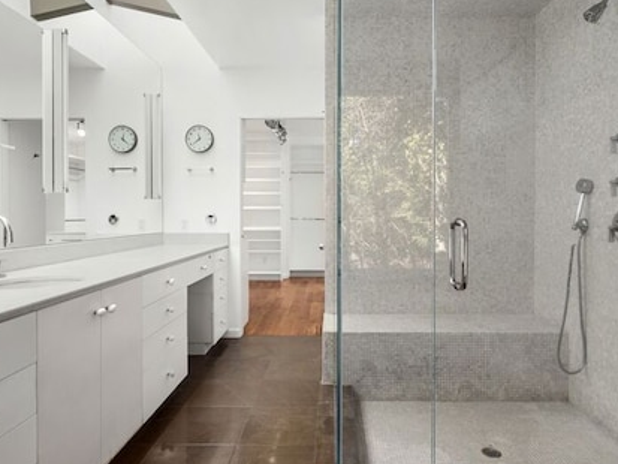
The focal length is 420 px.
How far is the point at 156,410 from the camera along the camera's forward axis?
2.40 meters

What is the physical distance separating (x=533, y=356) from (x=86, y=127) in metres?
2.99

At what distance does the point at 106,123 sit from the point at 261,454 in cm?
240

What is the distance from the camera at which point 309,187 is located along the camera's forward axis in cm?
753

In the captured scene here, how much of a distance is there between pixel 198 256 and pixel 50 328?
1.60 m

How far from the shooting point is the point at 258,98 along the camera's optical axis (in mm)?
3806

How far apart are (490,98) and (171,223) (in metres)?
2.90

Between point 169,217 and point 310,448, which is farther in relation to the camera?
point 169,217

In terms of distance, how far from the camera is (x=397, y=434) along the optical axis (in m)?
1.87

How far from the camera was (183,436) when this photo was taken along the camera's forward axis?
7.17ft

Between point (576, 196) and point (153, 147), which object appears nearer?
point (576, 196)

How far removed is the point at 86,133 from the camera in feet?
9.44

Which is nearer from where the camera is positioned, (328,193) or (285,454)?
(285,454)

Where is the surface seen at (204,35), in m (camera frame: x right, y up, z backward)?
(-0.78, 1.49, -3.19)

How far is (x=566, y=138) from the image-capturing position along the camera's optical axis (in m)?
1.85

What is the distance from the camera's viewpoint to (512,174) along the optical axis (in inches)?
76.5

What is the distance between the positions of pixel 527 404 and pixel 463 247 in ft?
2.59

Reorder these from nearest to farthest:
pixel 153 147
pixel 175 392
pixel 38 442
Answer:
pixel 38 442 < pixel 175 392 < pixel 153 147

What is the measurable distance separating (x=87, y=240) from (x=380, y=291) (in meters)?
1.92

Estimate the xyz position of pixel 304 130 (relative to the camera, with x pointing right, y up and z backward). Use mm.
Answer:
(-56, 1690, -6969)

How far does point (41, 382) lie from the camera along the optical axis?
1.37 m

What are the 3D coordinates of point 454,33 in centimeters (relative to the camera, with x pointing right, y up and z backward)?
(69, 94, -191)

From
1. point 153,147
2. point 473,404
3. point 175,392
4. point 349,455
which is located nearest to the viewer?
point 349,455
